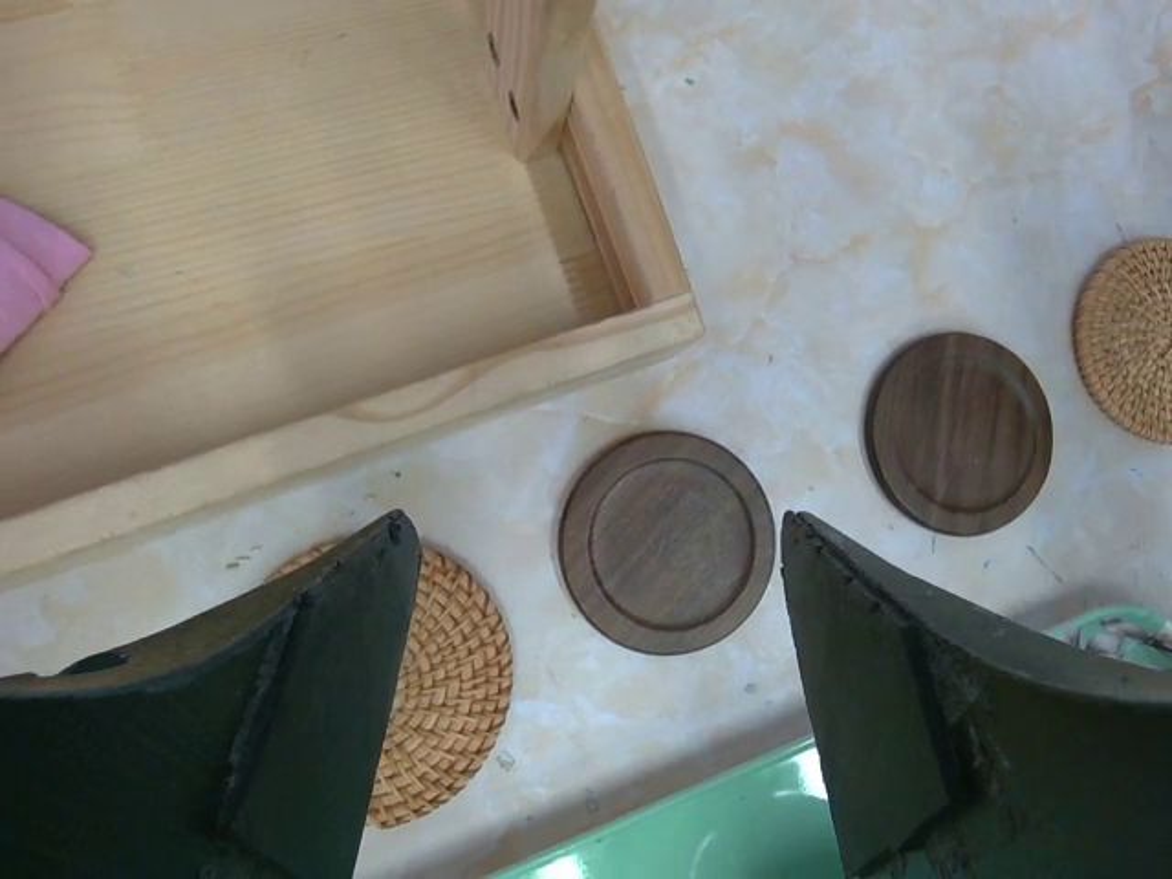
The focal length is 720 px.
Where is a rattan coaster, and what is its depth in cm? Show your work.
Position in the image: (1125, 303)
Edges: (1123, 248), (1123, 425)
Size in pixels = 425 - 248 = 177 px
Physical size: about 8.4 cm
Depth = focal length * physical size / size in pixels = 720 * 8.4 / 177 = 34.2 cm
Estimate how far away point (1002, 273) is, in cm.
32.7
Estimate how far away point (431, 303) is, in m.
0.278
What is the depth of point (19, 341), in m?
0.254
